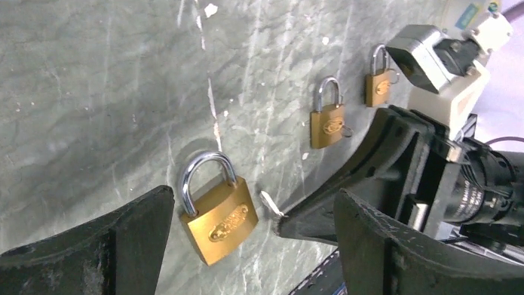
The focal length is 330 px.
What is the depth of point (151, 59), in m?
0.164
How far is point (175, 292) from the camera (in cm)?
21.2
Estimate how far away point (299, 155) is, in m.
0.273
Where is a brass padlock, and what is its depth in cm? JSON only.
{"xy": [219, 219], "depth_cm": 20.1}
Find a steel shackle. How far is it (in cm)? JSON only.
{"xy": [376, 50], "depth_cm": 30.6}
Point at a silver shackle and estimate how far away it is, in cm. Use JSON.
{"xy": [206, 156], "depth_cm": 19.1}
